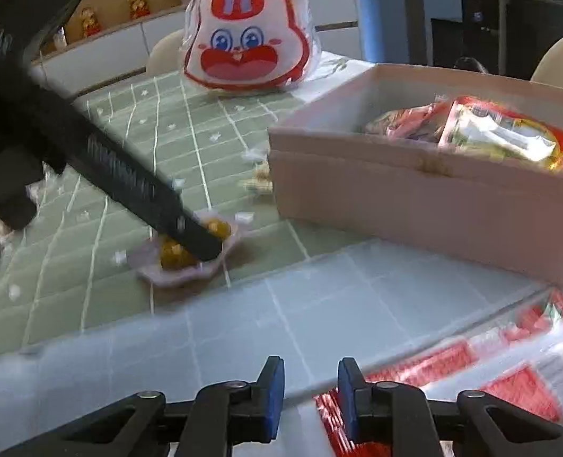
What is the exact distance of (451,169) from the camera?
0.627 ft

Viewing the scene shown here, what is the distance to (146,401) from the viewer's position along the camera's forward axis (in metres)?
0.083

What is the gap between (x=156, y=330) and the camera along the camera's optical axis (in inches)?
8.37

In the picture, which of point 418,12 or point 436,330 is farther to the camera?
point 418,12

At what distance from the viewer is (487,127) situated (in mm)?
249

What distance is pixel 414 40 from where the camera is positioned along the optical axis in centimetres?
293.0

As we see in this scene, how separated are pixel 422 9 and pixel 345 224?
3236mm

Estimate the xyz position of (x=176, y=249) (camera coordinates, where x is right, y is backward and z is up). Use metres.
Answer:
(-0.064, -0.236, -0.012)

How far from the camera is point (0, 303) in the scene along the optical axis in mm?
261

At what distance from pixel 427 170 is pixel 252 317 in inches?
4.84

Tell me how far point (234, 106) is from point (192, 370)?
1.462 feet

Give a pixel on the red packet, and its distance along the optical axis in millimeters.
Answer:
(504,382), 137 millimeters

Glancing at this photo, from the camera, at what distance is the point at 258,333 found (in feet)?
0.654

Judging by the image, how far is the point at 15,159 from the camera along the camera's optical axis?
14.7cm

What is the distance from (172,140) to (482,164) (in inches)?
15.48

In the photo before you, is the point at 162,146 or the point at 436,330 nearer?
the point at 436,330

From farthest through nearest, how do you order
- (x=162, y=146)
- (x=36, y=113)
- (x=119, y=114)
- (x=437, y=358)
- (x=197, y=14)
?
(x=119, y=114) → (x=197, y=14) → (x=162, y=146) → (x=437, y=358) → (x=36, y=113)

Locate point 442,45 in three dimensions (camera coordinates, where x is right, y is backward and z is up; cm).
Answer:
(95.8, -210.7, 115.8)
